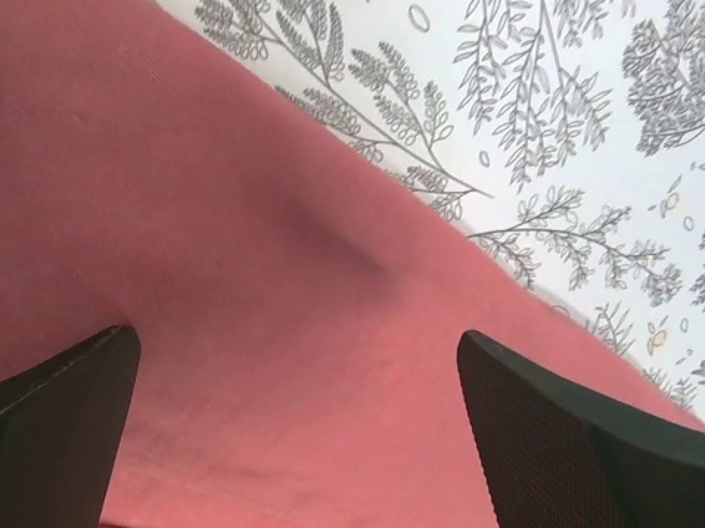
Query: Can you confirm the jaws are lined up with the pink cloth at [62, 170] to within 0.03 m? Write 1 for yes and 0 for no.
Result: 0
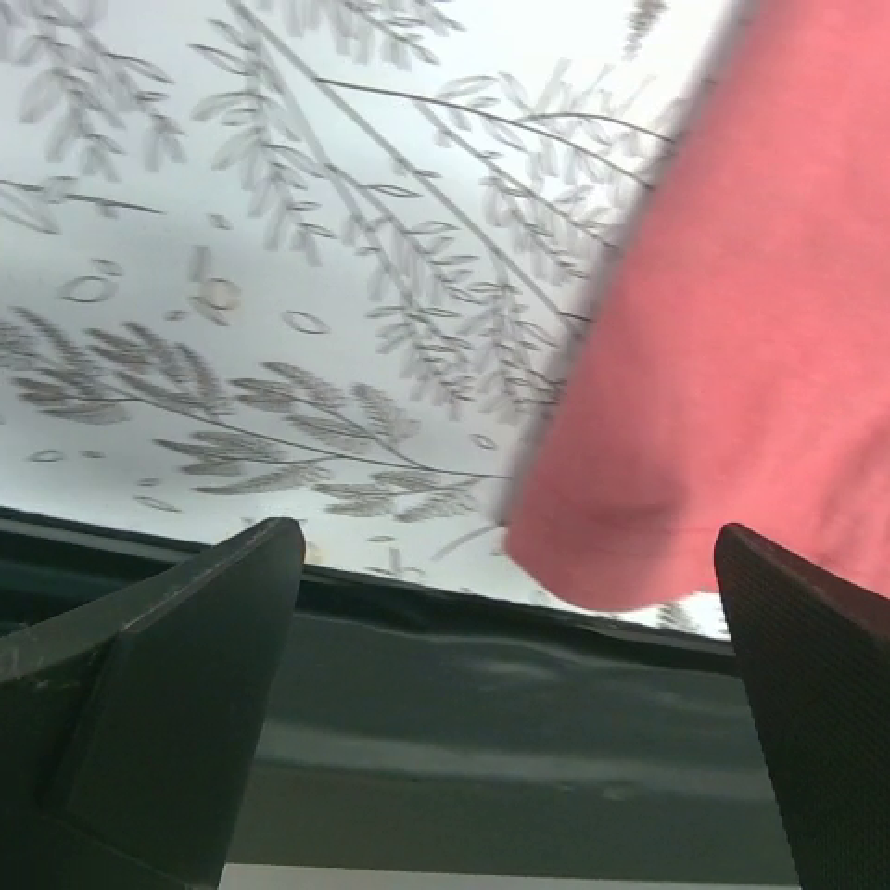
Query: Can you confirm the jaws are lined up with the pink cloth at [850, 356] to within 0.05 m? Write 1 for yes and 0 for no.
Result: 0
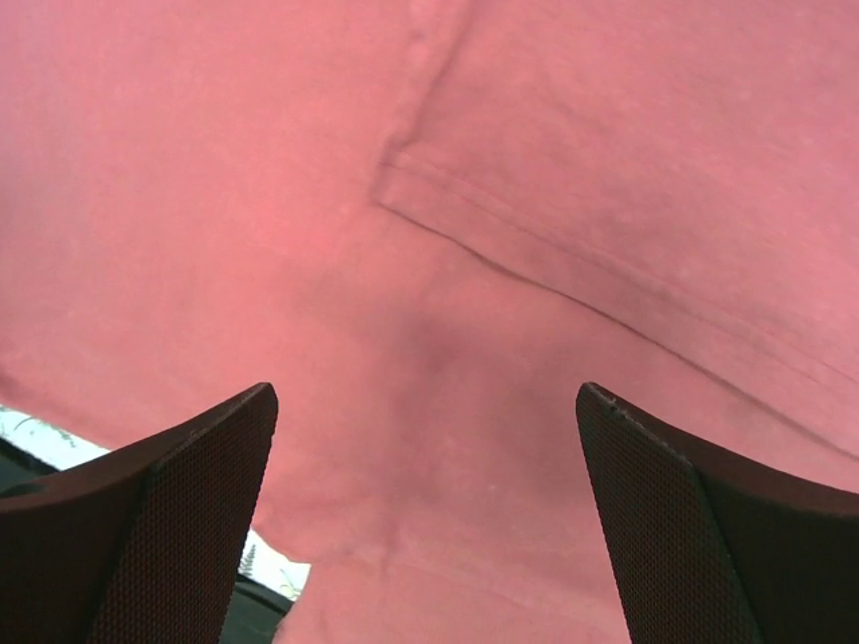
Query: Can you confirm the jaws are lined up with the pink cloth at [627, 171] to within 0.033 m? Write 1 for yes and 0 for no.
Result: 0
